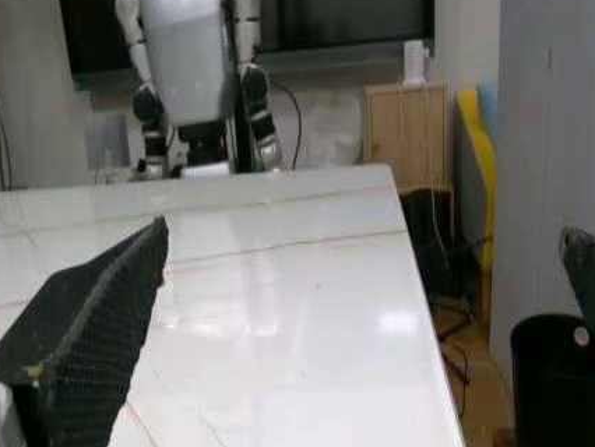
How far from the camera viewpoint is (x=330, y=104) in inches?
96.44

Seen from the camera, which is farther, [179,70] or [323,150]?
[323,150]

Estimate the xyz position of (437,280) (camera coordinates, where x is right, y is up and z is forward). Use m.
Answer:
(0.671, -0.198, 2.129)

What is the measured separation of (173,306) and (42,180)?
270.2cm

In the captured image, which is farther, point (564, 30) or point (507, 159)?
point (507, 159)

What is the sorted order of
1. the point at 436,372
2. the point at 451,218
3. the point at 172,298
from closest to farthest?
the point at 436,372 < the point at 172,298 < the point at 451,218

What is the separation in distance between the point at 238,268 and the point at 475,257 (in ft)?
5.518

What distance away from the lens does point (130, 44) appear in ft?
3.769

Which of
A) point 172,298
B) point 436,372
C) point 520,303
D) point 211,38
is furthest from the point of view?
point 520,303

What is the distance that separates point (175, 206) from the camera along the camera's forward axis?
0.841 m

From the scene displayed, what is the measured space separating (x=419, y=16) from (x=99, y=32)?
1.656 m

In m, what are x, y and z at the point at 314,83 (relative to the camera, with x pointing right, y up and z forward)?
(0.098, 0.570, 2.436)

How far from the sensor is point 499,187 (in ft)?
5.343

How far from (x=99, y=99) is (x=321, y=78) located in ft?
4.217

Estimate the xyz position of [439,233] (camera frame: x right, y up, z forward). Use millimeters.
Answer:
(715, -36, 2248)

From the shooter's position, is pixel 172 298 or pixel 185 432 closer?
pixel 185 432

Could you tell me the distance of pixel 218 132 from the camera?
3.709ft

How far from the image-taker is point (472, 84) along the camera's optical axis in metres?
2.329

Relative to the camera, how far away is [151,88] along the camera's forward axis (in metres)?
1.165

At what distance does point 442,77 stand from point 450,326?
987mm

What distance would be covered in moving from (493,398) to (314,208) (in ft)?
3.895

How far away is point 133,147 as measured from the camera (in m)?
2.512

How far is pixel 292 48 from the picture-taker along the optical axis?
2.313 meters
